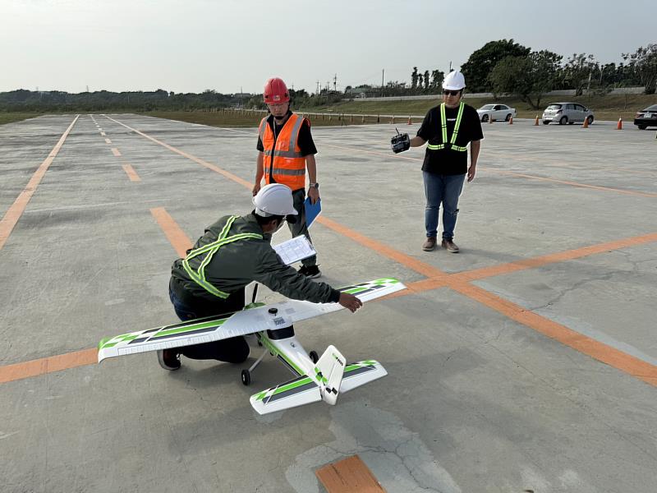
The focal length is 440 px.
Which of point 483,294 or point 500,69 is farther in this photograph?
point 500,69

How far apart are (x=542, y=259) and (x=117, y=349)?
4328 millimetres

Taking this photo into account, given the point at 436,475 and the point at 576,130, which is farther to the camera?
the point at 576,130

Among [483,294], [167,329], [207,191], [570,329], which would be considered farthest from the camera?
[207,191]

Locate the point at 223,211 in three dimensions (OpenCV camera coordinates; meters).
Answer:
(-1.64, -0.55, 6.91)

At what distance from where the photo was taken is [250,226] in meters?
2.67

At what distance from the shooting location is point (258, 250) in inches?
101

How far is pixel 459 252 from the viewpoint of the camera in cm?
515

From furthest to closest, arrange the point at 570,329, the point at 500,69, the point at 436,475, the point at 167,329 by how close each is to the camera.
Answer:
the point at 500,69 → the point at 570,329 → the point at 167,329 → the point at 436,475

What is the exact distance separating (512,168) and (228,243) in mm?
10248

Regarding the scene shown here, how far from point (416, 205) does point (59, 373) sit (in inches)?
225

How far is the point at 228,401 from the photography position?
8.66 feet

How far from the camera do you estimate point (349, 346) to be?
325 centimetres

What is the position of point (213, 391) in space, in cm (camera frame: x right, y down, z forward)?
(-71, 90, 274)

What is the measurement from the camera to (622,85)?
57.8 metres

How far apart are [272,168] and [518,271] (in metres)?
2.72

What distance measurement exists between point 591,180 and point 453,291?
7.21 metres

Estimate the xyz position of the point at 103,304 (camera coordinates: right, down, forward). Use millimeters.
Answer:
(-1953, 504, 3840)

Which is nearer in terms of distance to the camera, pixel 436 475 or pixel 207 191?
pixel 436 475

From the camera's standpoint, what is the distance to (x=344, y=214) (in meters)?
6.88

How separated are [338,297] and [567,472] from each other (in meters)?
1.44

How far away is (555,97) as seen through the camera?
56.2 meters

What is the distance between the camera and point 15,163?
12453mm
